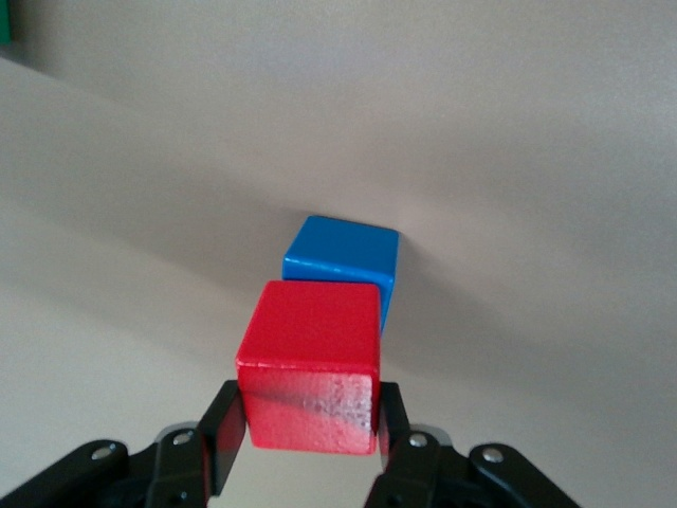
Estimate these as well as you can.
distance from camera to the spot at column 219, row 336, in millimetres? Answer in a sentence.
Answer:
The spot at column 219, row 336 appears at a camera distance of 271 mm.
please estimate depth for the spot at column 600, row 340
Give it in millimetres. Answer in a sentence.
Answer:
The z-distance from the camera to the spot at column 600, row 340 is 215 mm.
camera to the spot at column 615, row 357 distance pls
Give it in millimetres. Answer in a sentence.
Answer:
Looking through the camera, the spot at column 615, row 357 is about 218 mm away.
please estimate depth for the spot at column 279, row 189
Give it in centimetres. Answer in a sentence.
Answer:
Measured from the camera, the spot at column 279, row 189 is 21.5 cm away.
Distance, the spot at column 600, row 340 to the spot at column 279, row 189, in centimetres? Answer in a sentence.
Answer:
The Euclidean distance from the spot at column 600, row 340 to the spot at column 279, row 189 measures 18.7 cm.
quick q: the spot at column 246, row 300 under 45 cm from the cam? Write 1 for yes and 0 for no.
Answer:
1
